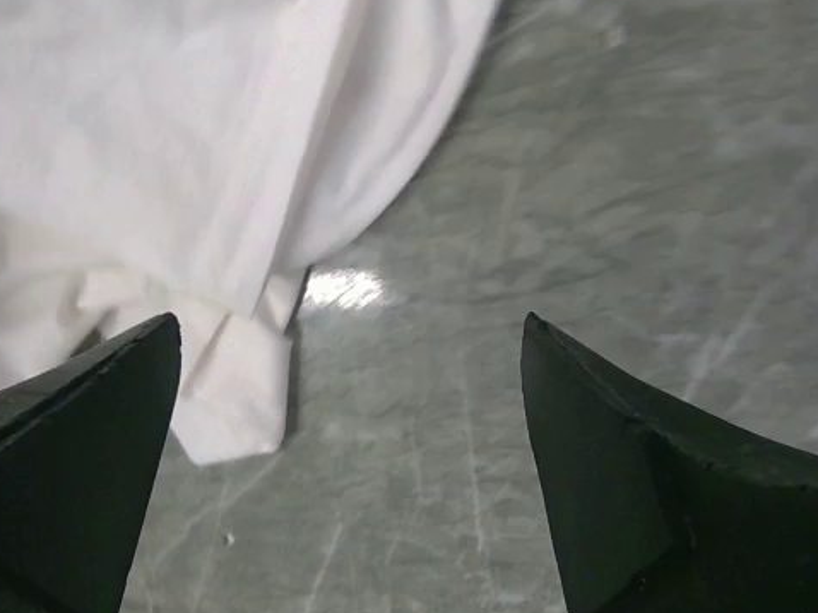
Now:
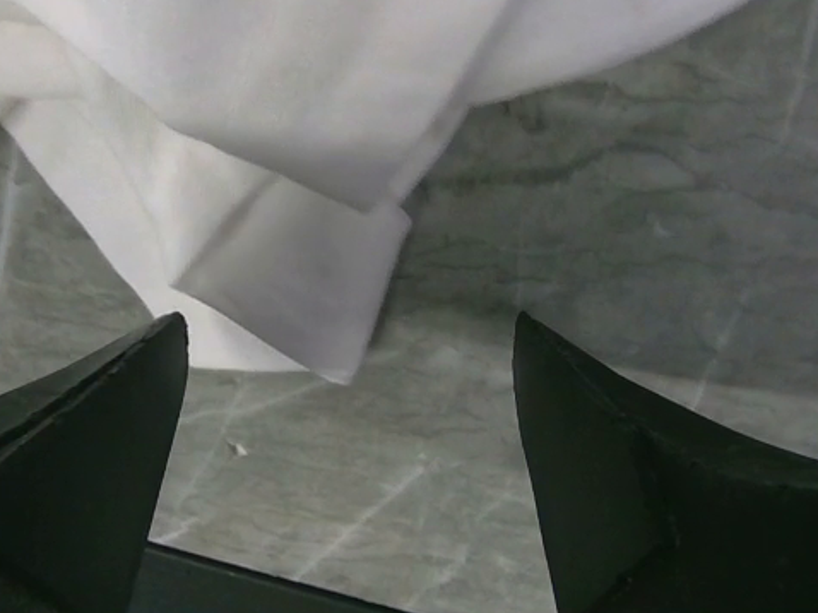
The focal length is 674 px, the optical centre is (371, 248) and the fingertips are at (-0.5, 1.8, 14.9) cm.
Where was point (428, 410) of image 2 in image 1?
[332, 472]
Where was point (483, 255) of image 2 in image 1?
[331, 358]
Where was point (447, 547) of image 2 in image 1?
[376, 601]
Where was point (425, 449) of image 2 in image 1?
[338, 507]
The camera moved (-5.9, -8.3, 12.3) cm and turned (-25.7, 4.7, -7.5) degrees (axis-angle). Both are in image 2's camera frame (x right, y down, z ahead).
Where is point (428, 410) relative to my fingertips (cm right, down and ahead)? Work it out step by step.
In image 1: (332, 472)
Lens distortion: small
With the camera's turn undone = (332, 472) rotated by (25.7, -4.7, 7.5) degrees = (270, 152)
Shift in y = 152 - 410 = -258 px
Pixels from centre = 152 - 248 = -96 px
Depth = (focal length * move down - pixels from centre * move ahead) / shift = (674 * (-8.3) - (-96) * 12.3) / (-258) = (-5594.2 - (-1180.8)) / (-258) = -4413.4 / (-258) = 17.1 cm
Right of the camera = (x - centre x) * depth / focal length = (428 - 371) * 17.1 / 674 = 1.4 cm
Down from the camera = (y - centre y) * depth / focal length = (410 - 248) * 17.1 / 674 = 4.1 cm
From the fingertips = (right, down, depth) - fingertips = (1.4, 4.1, 17.1) - (-0.5, 1.8, 14.9) = (1.9, 2.3, 2.2) cm
Between the fingers? no
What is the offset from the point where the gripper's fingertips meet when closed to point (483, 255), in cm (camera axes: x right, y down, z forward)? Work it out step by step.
In image 1: (331, 358)
Lens distortion: small
With the camera's turn undone = (331, 358) rotated by (25.7, -4.7, 7.5) degrees = (278, 39)
Shift in y = 39 - 255 = -216 px
Pixels from centre = 39 - 248 = -209 px
Depth = (focal length * move down - pixels from centre * move ahead) / shift = (674 * (-8.3) - (-209) * 12.3) / (-216) = (-5594.2 - (-2570.7)) / (-216) = -3023.5 / (-216) = 14.0 cm
Right of the camera = (x - centre x) * depth / focal length = (483 - 371) * 14.0 / 674 = 2.3 cm
Down from the camera = (y - centre y) * depth / focal length = (255 - 248) * 14.0 / 674 = 0.1 cm
From the fingertips = (right, down, depth) - fingertips = (2.3, 0.1, 14.0) - (-0.5, 1.8, 14.9) = (2.8, -1.7, -0.9) cm
Between the fingers? maybe
